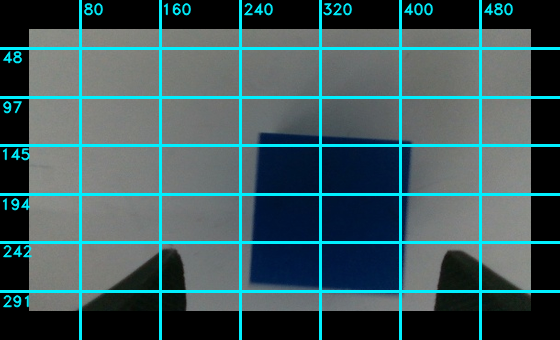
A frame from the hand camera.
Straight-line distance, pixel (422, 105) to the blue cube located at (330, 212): 7.5 cm.
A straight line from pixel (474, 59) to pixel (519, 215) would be 7.0 cm long.
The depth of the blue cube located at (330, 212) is 13.8 cm.
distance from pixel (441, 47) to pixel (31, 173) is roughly 19.0 cm
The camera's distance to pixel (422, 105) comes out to 18.1 cm.
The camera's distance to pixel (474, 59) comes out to 18.1 cm.
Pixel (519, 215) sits 18.1 cm from the camera.
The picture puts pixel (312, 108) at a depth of 18.3 cm.
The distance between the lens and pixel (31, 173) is 18.7 cm.
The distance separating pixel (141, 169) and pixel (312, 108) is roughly 8.0 cm.
